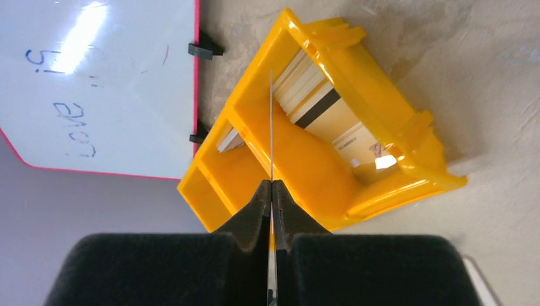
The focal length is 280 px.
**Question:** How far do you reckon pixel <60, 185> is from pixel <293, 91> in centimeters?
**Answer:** 51.9 centimetres

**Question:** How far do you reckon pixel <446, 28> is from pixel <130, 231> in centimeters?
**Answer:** 65.0 centimetres

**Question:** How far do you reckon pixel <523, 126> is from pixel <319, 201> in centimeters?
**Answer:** 16.4 centimetres

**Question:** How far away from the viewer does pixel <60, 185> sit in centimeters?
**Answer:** 52.7 centimetres

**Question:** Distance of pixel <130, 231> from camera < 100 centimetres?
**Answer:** Yes

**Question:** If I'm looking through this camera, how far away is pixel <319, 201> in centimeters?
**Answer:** 26.7 centimetres

